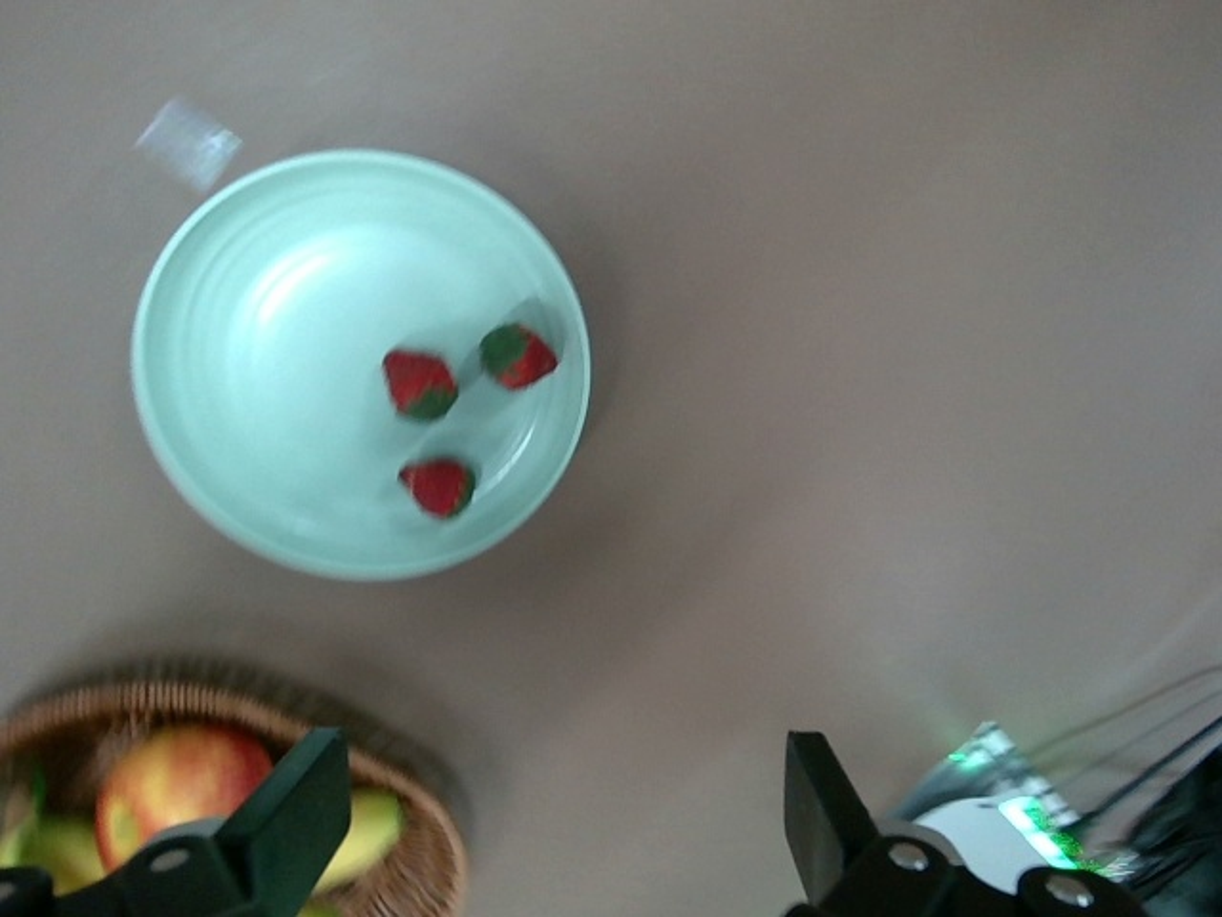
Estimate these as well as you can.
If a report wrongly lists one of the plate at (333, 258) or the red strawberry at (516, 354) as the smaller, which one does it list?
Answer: The plate.
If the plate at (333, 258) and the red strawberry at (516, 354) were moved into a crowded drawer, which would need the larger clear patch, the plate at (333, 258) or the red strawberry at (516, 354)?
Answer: The plate.
